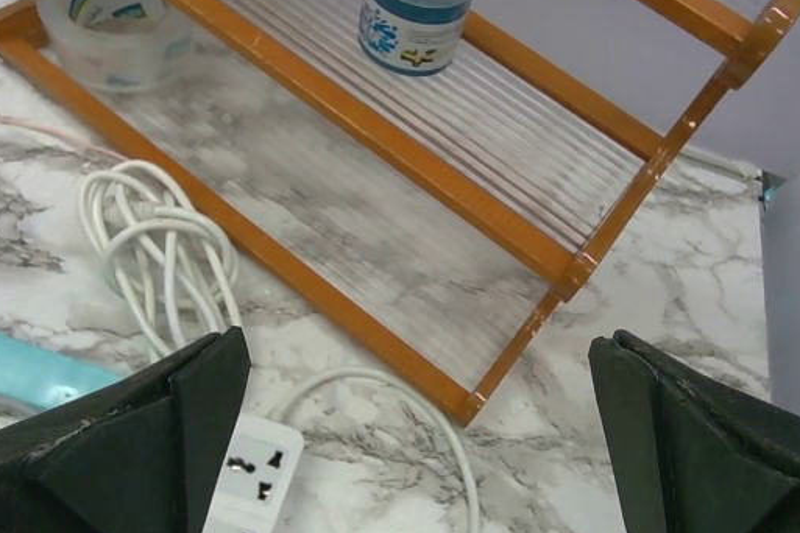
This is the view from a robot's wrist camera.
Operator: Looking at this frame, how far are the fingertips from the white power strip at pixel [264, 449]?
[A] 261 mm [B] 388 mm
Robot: [A] 261 mm
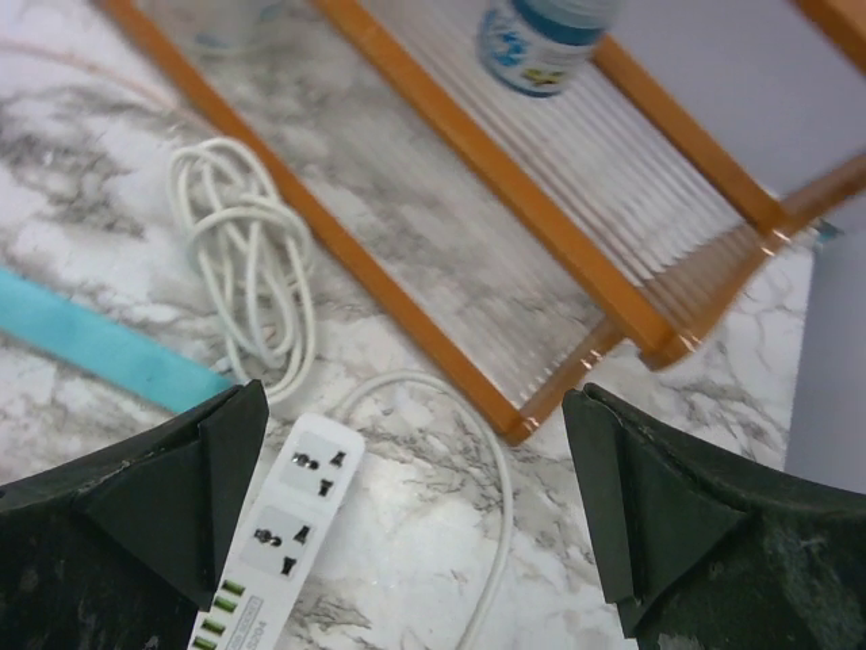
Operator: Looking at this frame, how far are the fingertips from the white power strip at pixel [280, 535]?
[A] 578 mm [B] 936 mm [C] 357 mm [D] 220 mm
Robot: [D] 220 mm
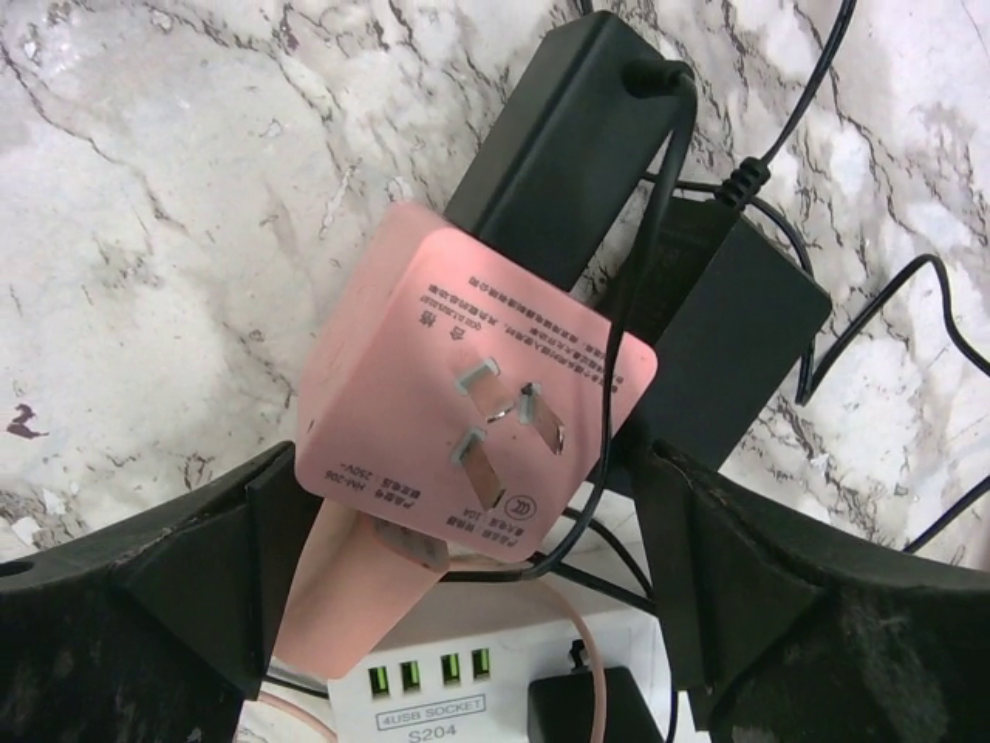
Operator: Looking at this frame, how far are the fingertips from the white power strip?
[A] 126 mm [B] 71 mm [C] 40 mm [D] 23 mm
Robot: [B] 71 mm
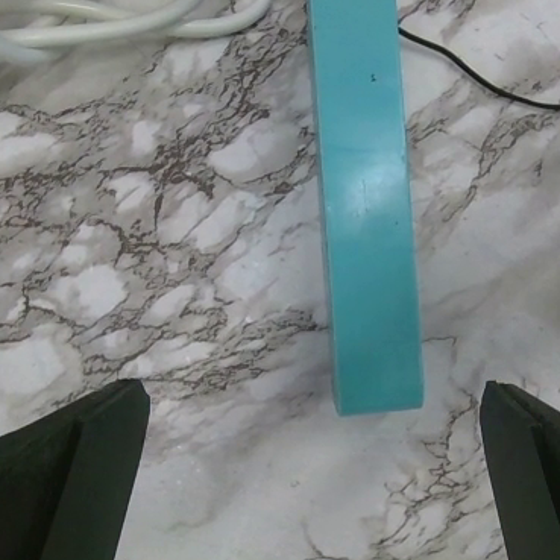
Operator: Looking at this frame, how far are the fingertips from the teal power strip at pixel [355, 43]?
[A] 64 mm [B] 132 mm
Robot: [B] 132 mm
